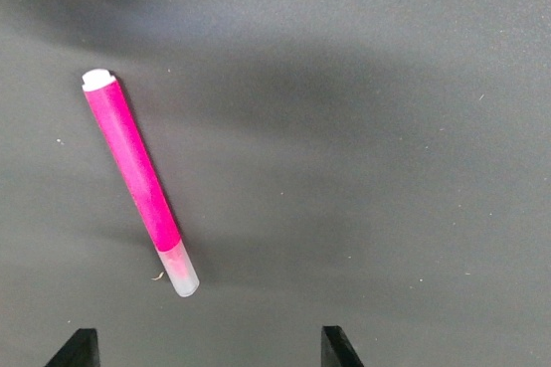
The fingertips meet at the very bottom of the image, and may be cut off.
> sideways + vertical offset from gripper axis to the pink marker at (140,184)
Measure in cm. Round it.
Left by 4cm and up by 7cm.
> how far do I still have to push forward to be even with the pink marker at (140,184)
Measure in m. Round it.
0.03m.
